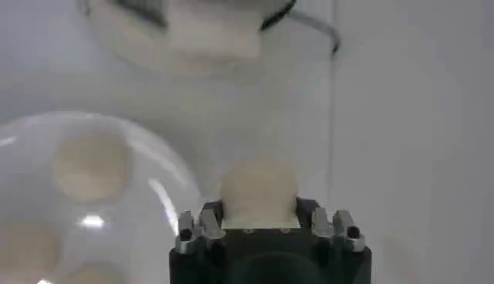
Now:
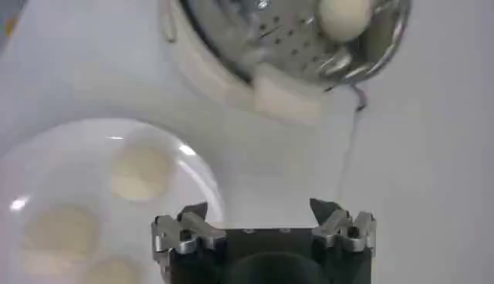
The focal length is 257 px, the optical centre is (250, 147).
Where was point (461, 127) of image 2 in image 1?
[453, 49]
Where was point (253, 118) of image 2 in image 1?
[210, 81]
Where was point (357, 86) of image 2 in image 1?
[324, 24]
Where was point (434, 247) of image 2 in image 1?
[447, 182]
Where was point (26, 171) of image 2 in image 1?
out of view
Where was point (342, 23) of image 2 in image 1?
out of view
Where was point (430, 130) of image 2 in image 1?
[418, 58]
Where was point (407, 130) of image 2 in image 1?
[391, 63]
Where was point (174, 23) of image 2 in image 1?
out of view
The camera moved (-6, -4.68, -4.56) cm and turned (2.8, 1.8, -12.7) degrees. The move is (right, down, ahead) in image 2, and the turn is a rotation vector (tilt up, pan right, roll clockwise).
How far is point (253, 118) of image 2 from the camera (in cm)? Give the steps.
Match in image 1: (210, 81)
Lens distortion: small
Without the rotation = (210, 81) rotated by (-2.8, -1.8, 12.7) degrees = (216, 86)
Disparity in x = 216 - 253 = -37 px
Pixels from centre = 216 - 250 = -34 px
Depth = (focal length * move right - pixels from centre * move ahead) / disparity = (257 * (-6) - (-34) * (-4.56)) / (-37) = (-1542 - 155.04) / (-37) = -1697.04 / (-37) = 45.9 cm
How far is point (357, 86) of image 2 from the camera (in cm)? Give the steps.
Match in image 1: (324, 24)
Lens distortion: small
Without the rotation = (324, 24) rotated by (-2.8, -1.8, 12.7) degrees = (337, 58)
Disparity in y = 58 - 86 = -28 px
Pixels from centre = 58 - 147 = -89 px
Depth = (focal length * move down - pixels from centre * move ahead) / disparity = (257 * (-4.68) - (-89) * (-4.56)) / (-28) = (-1202.76 - 405.84) / (-28) = -1608.6 / (-28) = 57.4 cm
